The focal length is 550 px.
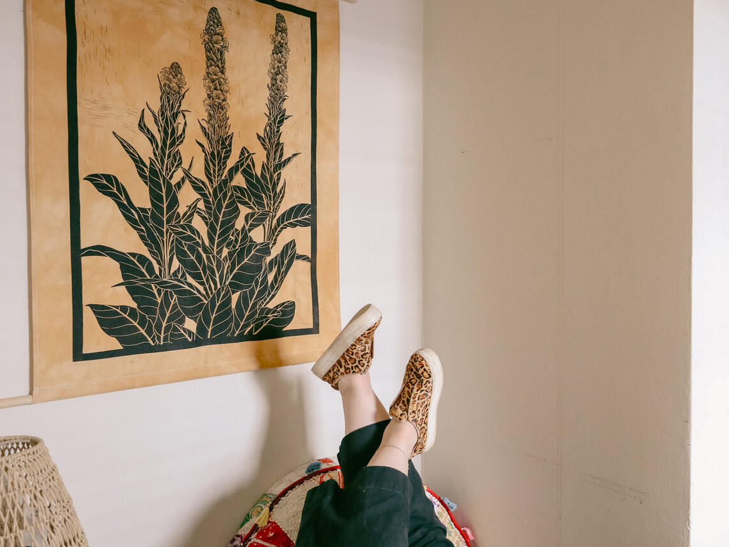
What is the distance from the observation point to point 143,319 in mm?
1300

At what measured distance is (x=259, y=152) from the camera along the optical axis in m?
1.44

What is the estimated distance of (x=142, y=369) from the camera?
51.2 inches

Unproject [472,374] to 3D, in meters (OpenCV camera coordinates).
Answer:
(0.33, 0.30, 1.64)

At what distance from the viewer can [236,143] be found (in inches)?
55.4

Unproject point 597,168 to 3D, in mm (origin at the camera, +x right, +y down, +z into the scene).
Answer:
(560, -252, 1265)

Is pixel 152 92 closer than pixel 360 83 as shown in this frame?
Yes

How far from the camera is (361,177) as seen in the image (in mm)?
1657

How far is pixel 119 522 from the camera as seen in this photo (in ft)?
4.19

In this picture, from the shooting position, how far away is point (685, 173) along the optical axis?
110 cm

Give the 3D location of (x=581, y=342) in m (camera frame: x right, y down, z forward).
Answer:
(0.54, 0.17, 1.31)

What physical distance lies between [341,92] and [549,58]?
1.93 ft

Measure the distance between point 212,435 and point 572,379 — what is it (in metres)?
0.90

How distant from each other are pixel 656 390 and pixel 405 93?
3.76ft

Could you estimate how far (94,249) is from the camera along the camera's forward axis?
1238 mm

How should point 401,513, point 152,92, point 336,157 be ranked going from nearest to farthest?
point 401,513
point 152,92
point 336,157

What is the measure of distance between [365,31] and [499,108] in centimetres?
47

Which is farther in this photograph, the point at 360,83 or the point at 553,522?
the point at 360,83

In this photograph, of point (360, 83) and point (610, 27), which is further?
point (360, 83)

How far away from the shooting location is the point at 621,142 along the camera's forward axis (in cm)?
121

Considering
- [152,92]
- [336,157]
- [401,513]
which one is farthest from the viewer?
[336,157]

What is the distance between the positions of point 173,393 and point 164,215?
41 cm

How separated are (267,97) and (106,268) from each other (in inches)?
22.5
